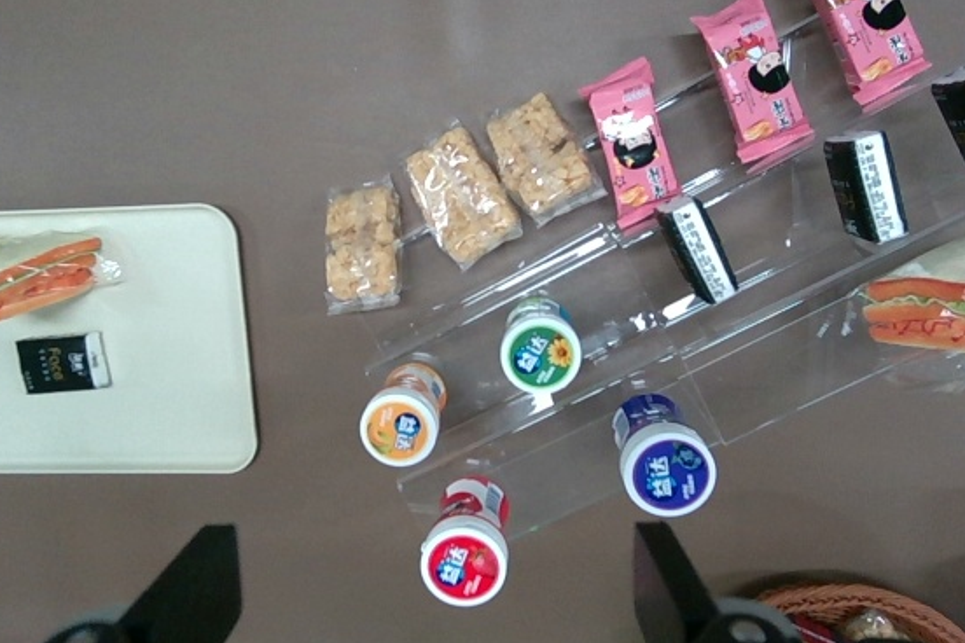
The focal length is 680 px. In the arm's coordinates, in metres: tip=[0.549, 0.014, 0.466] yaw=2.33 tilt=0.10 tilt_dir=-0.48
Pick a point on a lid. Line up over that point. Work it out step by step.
Lid: pixel (397, 420)
Spot straight below the gripper: (524, 274)
Gap right in the picture: about -0.083 m
Gap up in the picture: about -0.081 m
Picture right, in the arm's axes = (cos(yaw), sin(yaw)) = (cos(2.33), sin(2.33)) = (-0.688, 0.725)
Picture up, in the arm's axes = (-sin(yaw), cos(yaw)) = (-0.725, -0.688)
Move = gap right * picture right + gap up * picture up = -0.083 * (-0.688, 0.725) + (-0.081) * (-0.725, -0.688) = (0.116, -0.004) m
Goal = tip + move = (0.549, 0.014) + (0.116, -0.004) = (0.665, 0.010) m
Distance to move = sqrt(0.116^2 + (-0.004)^2) = 0.116 m
Lined up already (within 0.02 m)? 0.116 >= 0.02, so no
